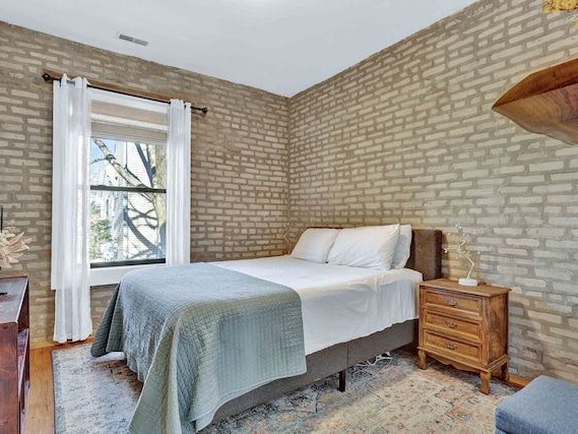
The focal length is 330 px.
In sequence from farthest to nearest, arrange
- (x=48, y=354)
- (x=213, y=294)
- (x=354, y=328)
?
(x=48, y=354), (x=354, y=328), (x=213, y=294)

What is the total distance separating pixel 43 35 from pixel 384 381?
4.22 metres

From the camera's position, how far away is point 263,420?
6.30 feet

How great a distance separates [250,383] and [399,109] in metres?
2.78

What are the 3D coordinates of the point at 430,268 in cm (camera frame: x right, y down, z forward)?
(121, 44, 285)

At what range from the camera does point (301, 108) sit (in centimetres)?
450

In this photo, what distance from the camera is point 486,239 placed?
2609mm

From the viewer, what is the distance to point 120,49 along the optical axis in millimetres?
3310

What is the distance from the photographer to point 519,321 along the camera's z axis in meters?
2.42

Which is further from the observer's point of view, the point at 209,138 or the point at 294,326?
the point at 209,138

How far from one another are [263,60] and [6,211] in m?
2.88

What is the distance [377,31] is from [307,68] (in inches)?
37.6

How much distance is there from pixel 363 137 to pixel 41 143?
3205mm

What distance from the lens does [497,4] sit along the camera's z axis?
258cm

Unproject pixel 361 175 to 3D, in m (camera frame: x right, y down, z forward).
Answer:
(0.79, -0.46, 3.63)

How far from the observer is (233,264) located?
3.20 m

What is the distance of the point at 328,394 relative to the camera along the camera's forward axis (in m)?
2.22

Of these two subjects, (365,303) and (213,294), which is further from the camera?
(365,303)

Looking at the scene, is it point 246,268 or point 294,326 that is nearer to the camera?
point 294,326

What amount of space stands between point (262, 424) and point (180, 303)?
86 cm

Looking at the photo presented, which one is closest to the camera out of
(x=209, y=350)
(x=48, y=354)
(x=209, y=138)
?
(x=209, y=350)

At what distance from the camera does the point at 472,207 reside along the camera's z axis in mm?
2694

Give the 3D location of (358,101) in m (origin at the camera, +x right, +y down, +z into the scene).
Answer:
(0.77, -1.29, 3.68)
